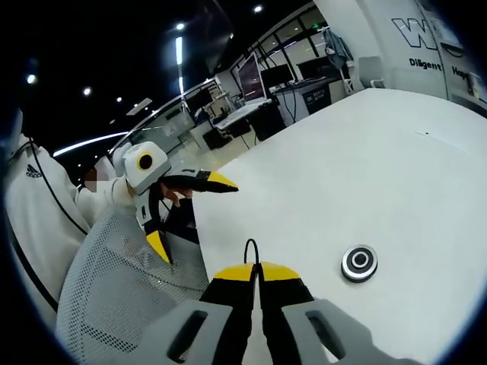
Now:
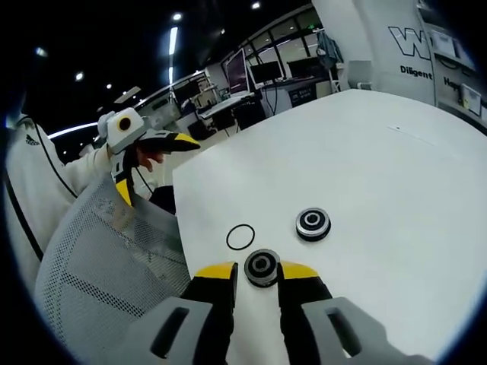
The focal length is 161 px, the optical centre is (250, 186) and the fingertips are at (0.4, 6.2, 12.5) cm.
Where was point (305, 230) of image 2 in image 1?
[352, 272]
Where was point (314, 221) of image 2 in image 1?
[362, 262]
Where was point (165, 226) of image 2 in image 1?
[189, 257]
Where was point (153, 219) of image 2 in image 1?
[176, 252]
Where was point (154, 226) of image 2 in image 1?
[177, 258]
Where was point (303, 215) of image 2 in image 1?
[350, 255]
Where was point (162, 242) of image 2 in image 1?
[186, 273]
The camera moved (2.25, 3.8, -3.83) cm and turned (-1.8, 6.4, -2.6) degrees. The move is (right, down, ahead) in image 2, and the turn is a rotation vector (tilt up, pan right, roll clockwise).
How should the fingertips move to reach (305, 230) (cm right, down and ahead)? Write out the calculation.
Match in image 1: (352, 272)
Lens distortion: too large to triangulate
Estimated depth: about 17.4 cm
Right of the camera: about 6.3 cm
Down from the camera: about 5.0 cm
From the fingertips = (right, down, depth) - fingertips = (6.3, 5.0, 17.4) - (0.4, 6.2, 12.5) = (5.9, -1.2, 4.9) cm
Would closing now pinch that exact spot? no
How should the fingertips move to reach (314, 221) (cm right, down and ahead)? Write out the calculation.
Match in image 1: (362, 262)
Lens distortion: too large to triangulate
Estimated depth: about 17.8 cm
Right of the camera: about 7.6 cm
Down from the camera: about 4.2 cm
From the fingertips = (right, down, depth) - fingertips = (7.6, 4.2, 17.8) - (0.4, 6.2, 12.5) = (7.2, -2.0, 5.3) cm
Would closing now pinch that exact spot? no
